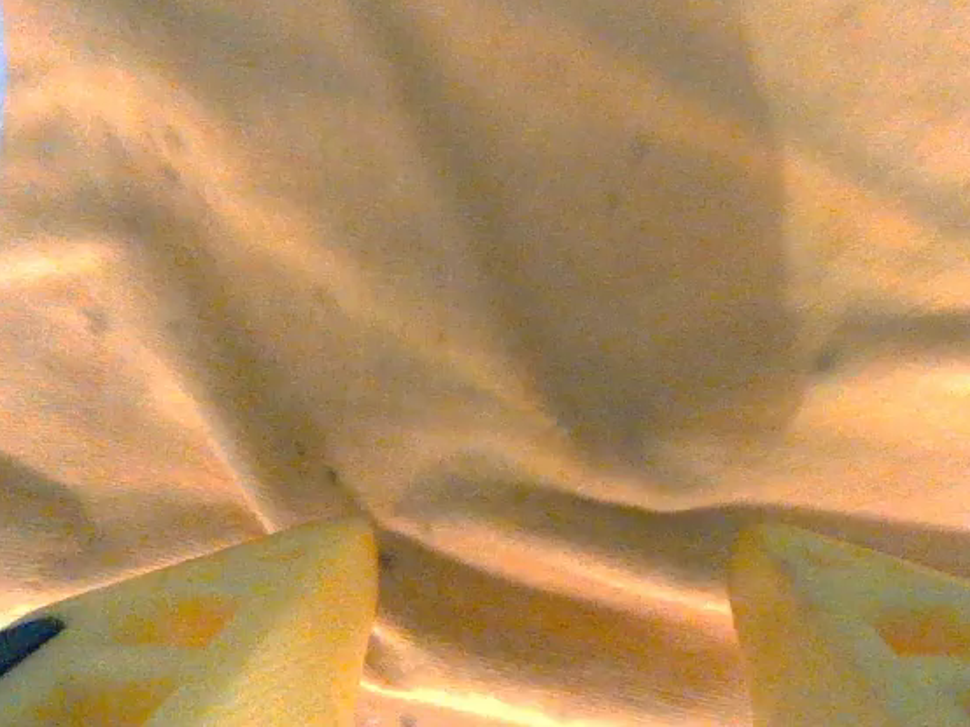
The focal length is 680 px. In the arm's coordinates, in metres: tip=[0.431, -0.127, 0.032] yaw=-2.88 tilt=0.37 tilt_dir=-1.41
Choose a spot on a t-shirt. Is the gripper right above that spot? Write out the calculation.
T-shirt: pixel (596, 237)
Where the gripper would land: (548, 502)
Error right in the image ≈ 0.008 m
Error up in the image ≈ 0.044 m
Image right, in the arm's axes = (cos(yaw), sin(yaw)) = (cos(-2.88), sin(-2.88)) = (-0.966, -0.259)
Image up, in the arm's axes = (-sin(yaw), cos(yaw)) = (0.259, -0.966)
Move = error right * image right + error up * image up = 0.008 * (-0.966, -0.259) + 0.044 * (0.259, -0.966) = (0.004, -0.045) m
Goal = tip + move = (0.431, -0.127) + (0.004, -0.045) = (0.435, -0.172) m
Length of the move = sqrt(0.004^2 + (-0.045)^2) = 0.045 m
Lined up (within 0.02 m)? 0.045 >= 0.02, so no
